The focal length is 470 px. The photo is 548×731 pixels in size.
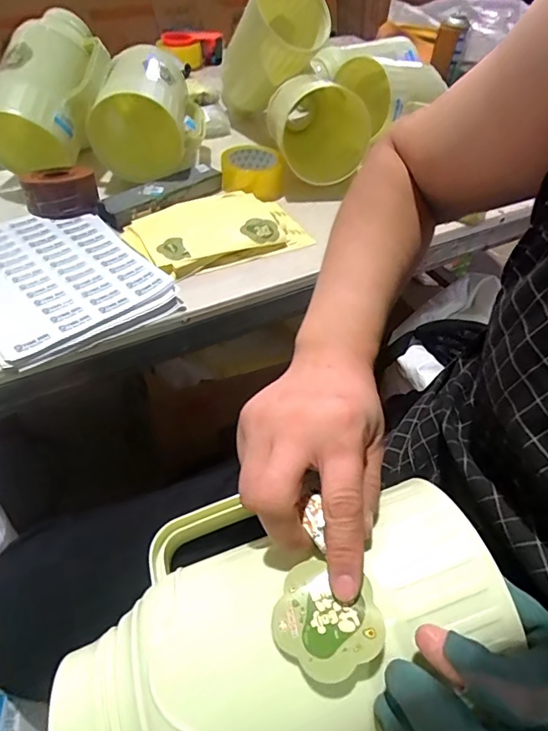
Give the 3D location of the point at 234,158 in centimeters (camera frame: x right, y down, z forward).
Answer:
(-6.5, -33.8, 77.1)

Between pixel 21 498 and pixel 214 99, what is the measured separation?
888 mm

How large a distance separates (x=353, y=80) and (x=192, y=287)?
1.886ft

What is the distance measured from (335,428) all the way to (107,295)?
0.395 m

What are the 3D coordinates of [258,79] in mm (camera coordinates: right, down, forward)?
(-28, -529, 874)

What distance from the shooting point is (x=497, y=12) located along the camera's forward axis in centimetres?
126.8

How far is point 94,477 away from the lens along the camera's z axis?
1.024 m

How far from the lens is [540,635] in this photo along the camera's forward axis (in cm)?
24.7

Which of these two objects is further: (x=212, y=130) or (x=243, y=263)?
(x=212, y=130)

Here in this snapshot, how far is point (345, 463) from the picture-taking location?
0.244 m

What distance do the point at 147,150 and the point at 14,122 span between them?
0.950 ft

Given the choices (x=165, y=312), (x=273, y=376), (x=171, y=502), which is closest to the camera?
(x=171, y=502)

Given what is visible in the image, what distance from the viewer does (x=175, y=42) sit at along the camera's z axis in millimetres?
1074

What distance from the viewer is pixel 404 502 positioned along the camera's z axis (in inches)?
11.41

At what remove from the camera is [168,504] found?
1.309 feet

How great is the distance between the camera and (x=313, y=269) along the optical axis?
2.077 feet

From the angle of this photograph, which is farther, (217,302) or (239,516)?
(217,302)

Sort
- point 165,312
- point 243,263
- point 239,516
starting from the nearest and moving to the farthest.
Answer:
point 239,516 < point 165,312 < point 243,263

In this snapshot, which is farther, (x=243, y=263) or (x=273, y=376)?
(x=273, y=376)

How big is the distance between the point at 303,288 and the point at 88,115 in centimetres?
41.0

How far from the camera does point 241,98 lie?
920mm

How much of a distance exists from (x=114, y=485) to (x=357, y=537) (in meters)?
0.923

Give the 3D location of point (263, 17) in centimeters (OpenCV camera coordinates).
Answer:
(-1.7, -58.6, 79.8)
